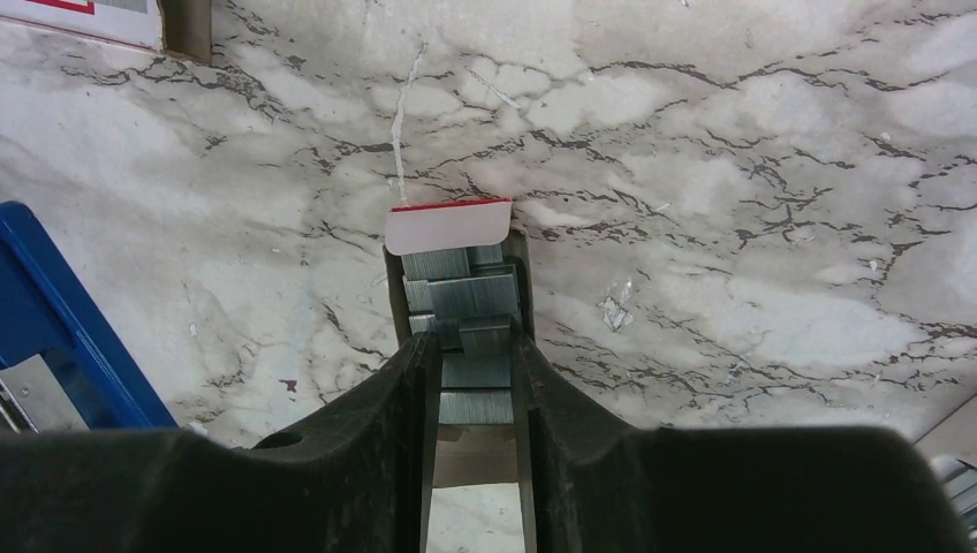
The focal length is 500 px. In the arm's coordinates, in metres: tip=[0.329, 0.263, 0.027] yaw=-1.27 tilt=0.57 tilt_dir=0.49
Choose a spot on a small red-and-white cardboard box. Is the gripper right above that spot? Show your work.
Small red-and-white cardboard box: at (160, 25)
Going straight down, the gripper lands at: (473, 342)
Offset right in the picture ≈ -0.075 m
Offset up in the picture ≈ 0.087 m
Picture right, in the arm's axes = (cos(yaw), sin(yaw)) = (cos(-1.27), sin(-1.27)) = (0.296, -0.955)
Picture up, in the arm's axes = (-sin(yaw), cos(yaw)) = (0.955, 0.296)
Move = offset right × picture right + offset up × picture up = -0.075 × (0.296, -0.955) + 0.087 × (0.955, 0.296) = (0.061, 0.097) m
Goal = tip + move = (0.329, 0.263) + (0.061, 0.097) = (0.390, 0.360) m
Distance to move = √(0.061² + 0.097²) = 0.115 m
Lined up (within 0.02 m)? 0.115 ≥ 0.02, so no
